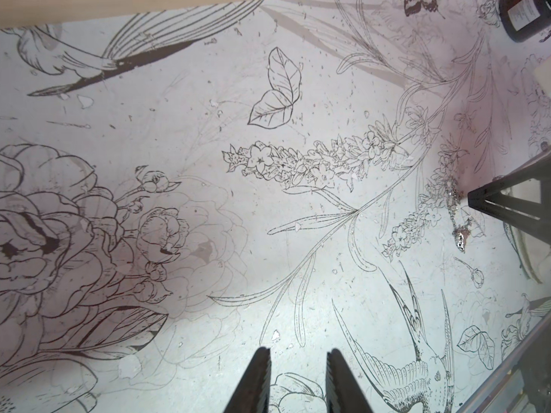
Measured only along the gripper's pointing direction, how far away from the fingertips is the flower at pixel (x=163, y=230)? In m, please. Answer: 0.075 m
I need to point straight at the flower at pixel (x=163, y=230). How much left/right, how much up/down? In m, please. Answer: 0.085 m left / 0.012 m up
